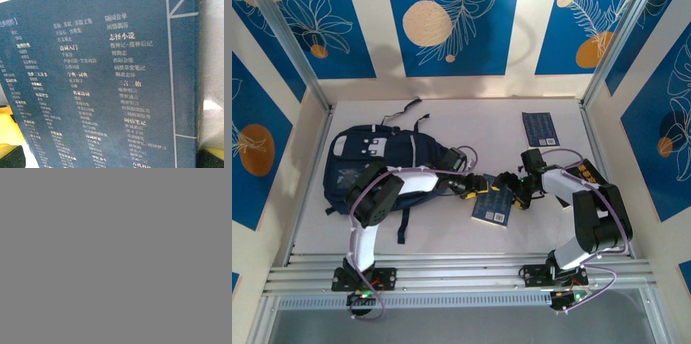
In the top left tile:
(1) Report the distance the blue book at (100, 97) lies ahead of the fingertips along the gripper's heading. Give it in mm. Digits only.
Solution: 13
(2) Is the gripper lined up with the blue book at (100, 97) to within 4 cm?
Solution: Yep
